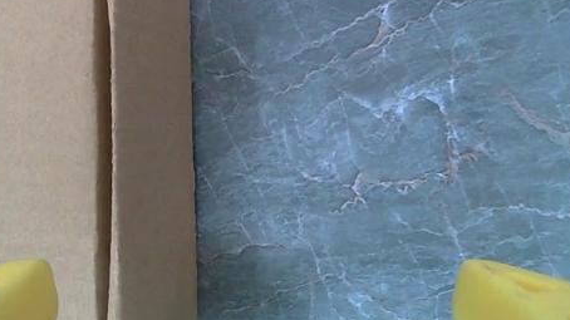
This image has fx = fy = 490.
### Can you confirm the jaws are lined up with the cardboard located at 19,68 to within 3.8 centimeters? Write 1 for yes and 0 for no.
0

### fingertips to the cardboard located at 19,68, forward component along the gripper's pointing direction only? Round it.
Around 0.07 meters.

